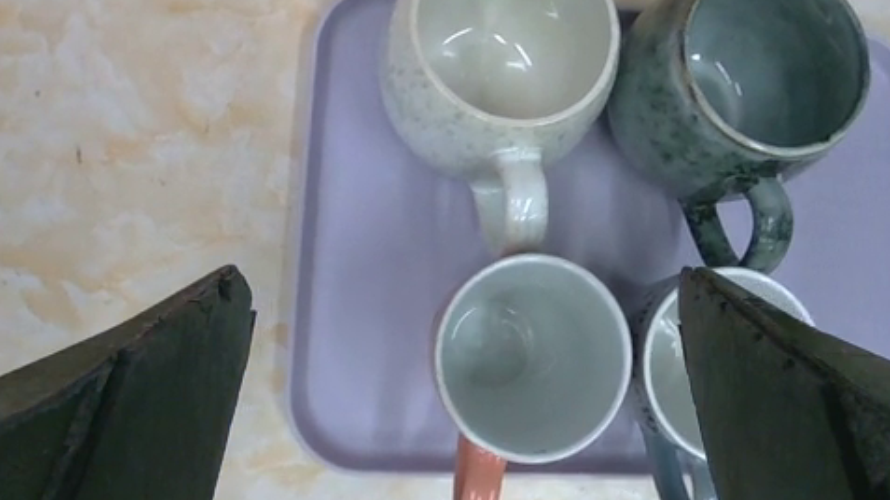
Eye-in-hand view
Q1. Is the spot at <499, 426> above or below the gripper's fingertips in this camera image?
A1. The spot at <499, 426> appears below the gripper's fingertips in the camera image.

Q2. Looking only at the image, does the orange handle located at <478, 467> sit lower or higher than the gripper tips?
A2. The orange handle located at <478, 467> is lower in the image.

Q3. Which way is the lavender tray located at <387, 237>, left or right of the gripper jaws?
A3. It's left for the lavender tray located at <387, 237>.

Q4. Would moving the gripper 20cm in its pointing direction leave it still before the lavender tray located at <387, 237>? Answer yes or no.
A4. no

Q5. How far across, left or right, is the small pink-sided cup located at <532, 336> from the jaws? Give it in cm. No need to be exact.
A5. 3cm right, roughly.

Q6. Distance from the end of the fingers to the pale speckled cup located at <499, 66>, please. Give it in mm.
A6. Estimated at 213mm.

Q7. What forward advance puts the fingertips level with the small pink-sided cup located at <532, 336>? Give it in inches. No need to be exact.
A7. 3in from the fingertips.

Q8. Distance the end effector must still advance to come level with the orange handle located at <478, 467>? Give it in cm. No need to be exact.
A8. The orange handle located at <478, 467> is 1cm ahead.

